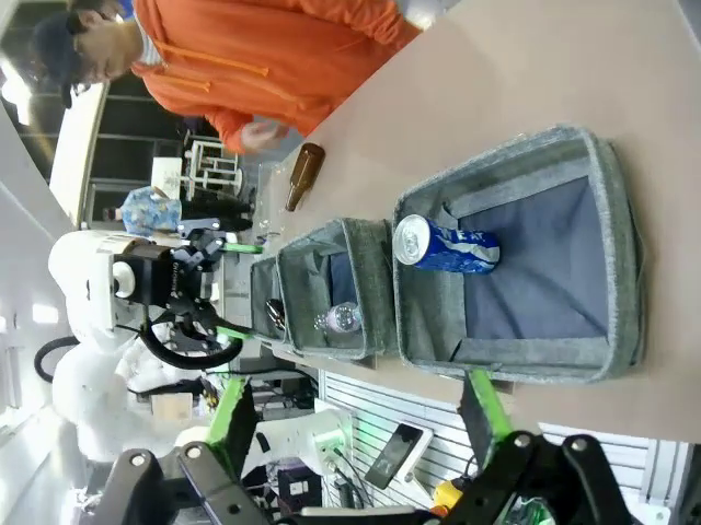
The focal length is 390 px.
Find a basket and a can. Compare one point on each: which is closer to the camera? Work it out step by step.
Basket: pixel (620, 272), depth ≈ 26.0 cm
Can: pixel (444, 244), depth ≈ 39.3 cm
Compare the depths: 26.0 < 39.3
Closer to the camera: basket
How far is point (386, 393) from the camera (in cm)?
90.0
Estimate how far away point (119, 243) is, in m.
0.439
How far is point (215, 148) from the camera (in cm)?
553.6
